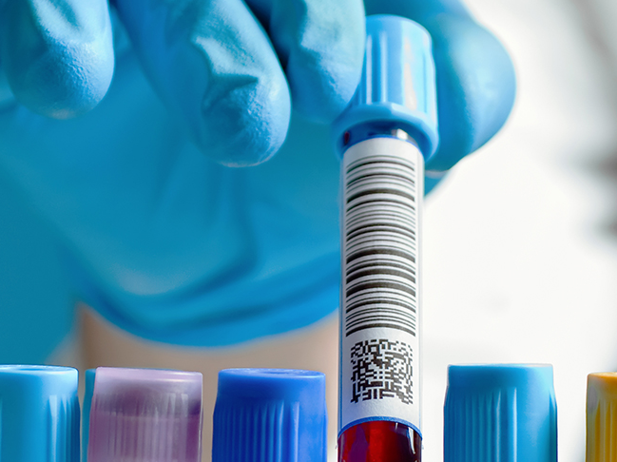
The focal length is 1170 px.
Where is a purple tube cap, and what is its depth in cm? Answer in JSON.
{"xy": [144, 439], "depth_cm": 18.1}
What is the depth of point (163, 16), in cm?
19.8
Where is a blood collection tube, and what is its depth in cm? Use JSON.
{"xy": [384, 261], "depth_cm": 18.0}
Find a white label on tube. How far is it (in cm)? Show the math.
Position in the image: (380, 281)
Edges: (380, 418), (382, 138)
Apparent size = √((382 - 380)² + (418 - 138)²) = 280 px
Real size ≈ 4.3 cm
Depth = focal length × real size / apparent size = 1170 × 4.3 / 280 = 18.0 cm
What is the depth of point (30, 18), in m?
0.183
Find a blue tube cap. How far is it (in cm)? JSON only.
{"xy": [23, 438], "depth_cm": 17.9}
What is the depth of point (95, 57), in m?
0.188
